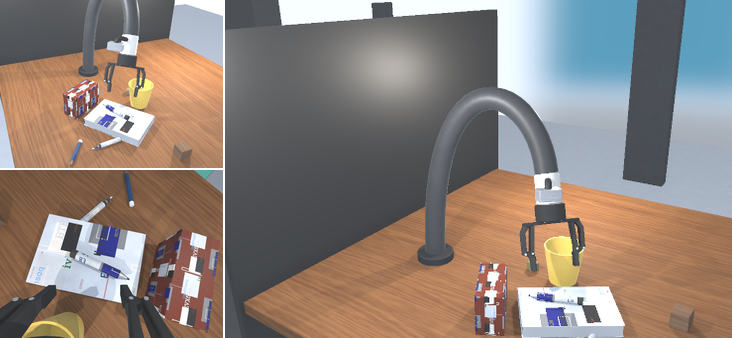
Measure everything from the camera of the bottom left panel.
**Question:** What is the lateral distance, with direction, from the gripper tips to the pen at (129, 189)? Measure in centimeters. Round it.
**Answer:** right 7 centimeters

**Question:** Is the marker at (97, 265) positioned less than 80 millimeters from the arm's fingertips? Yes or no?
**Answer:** yes

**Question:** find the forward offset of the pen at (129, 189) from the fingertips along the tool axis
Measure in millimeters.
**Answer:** 145 millimeters

